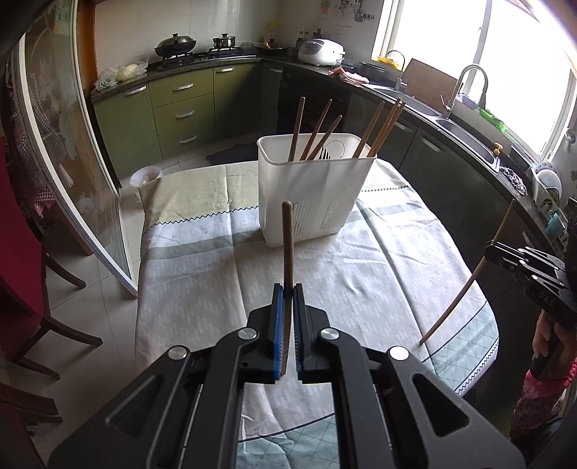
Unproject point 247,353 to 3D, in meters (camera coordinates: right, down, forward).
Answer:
(-0.014, 0.043, 0.073)

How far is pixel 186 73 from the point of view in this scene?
3.481ft

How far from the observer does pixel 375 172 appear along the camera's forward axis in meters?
0.506

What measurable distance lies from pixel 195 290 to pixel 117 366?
946 mm

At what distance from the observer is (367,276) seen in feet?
1.061

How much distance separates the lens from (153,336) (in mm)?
231

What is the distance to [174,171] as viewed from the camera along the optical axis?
151.6 cm

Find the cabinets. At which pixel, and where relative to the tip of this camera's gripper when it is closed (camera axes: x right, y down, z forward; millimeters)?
(180, 108), offset (-747, -936, 1112)

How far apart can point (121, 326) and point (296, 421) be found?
1055 millimetres

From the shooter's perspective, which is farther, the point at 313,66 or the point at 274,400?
the point at 313,66

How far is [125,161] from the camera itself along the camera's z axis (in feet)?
4.107

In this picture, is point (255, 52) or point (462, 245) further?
point (255, 52)

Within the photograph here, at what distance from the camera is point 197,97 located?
49.57 inches

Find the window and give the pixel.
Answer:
[523, 72]

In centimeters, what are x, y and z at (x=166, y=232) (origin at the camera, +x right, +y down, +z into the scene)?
(-20.0, -0.7, 33.3)

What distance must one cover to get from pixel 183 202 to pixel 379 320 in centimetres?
38.4

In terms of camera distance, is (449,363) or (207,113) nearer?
(449,363)

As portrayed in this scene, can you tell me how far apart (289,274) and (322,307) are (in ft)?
0.593

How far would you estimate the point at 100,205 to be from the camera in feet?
2.628
